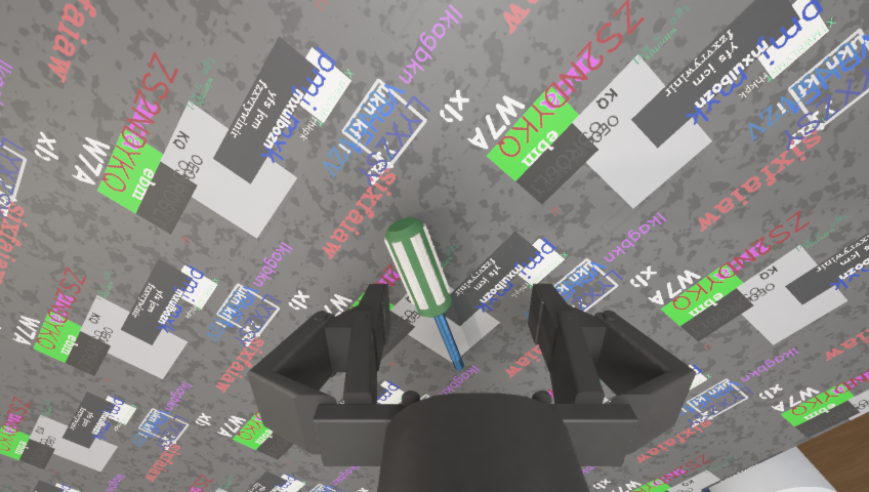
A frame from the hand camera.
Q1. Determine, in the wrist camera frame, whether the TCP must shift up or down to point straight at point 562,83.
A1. up

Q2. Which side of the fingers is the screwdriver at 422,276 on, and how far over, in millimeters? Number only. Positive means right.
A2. -18

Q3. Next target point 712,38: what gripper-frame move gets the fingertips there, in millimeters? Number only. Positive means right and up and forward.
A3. (+121, +107, +65)

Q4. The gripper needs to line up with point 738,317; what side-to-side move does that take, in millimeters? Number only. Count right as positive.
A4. +195

